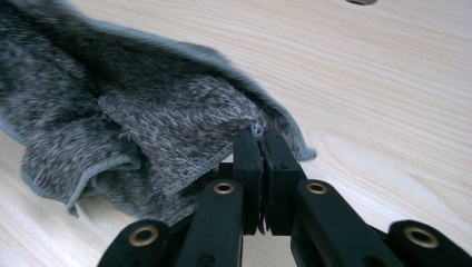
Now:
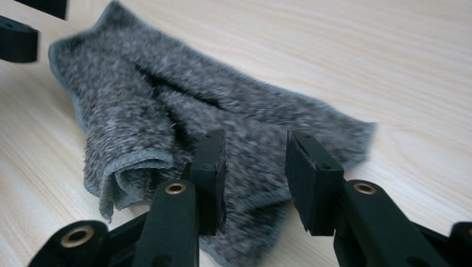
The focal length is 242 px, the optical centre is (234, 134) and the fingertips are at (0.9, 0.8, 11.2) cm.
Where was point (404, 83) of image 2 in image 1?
[334, 94]
